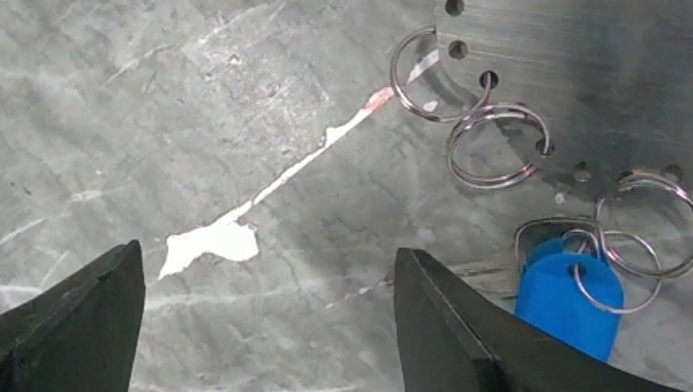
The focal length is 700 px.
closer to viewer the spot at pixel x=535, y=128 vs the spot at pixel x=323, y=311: spot at pixel x=535, y=128
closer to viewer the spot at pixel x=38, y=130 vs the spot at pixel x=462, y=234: spot at pixel x=462, y=234
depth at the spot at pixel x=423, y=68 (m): 0.167
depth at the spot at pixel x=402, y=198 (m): 0.175
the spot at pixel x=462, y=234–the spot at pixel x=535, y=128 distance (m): 0.030
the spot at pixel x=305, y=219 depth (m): 0.184
